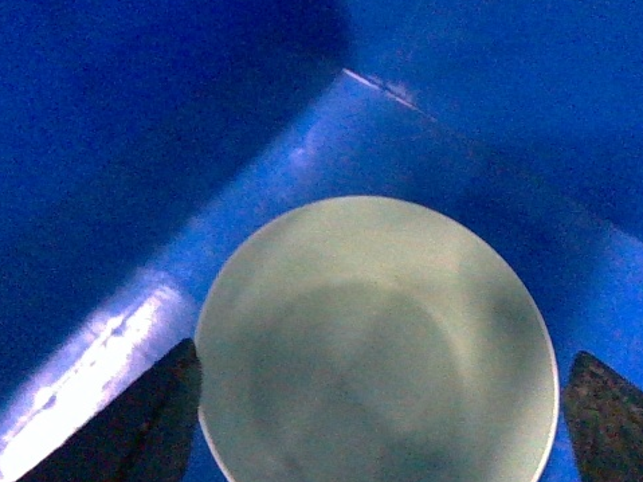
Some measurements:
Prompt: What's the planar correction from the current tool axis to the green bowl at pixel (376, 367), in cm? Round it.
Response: 1 right and 9 down

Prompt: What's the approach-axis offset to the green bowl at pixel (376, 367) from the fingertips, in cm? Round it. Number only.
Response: 9

